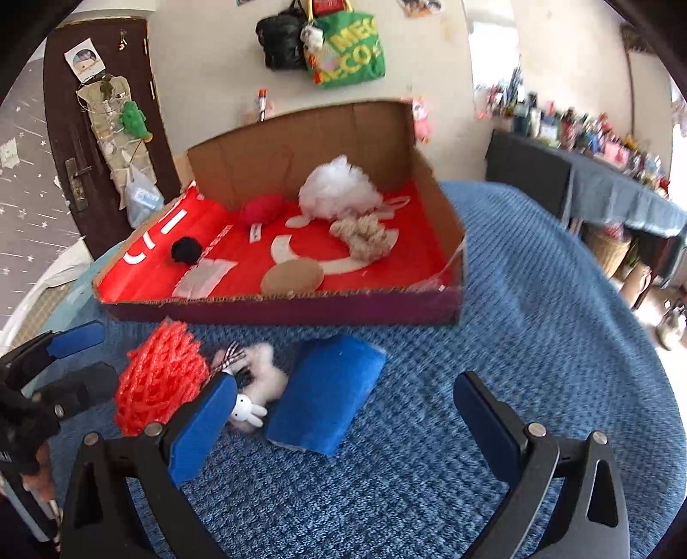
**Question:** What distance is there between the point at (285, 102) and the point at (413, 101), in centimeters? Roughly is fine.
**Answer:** 62 centimeters

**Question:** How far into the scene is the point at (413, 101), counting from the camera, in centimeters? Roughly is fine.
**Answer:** 94 centimeters

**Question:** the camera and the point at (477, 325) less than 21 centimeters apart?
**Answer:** Yes

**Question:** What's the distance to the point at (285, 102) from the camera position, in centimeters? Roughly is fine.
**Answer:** 102 centimeters

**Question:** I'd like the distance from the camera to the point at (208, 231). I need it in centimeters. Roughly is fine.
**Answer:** 35 centimeters

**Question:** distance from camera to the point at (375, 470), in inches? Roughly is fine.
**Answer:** 4 inches

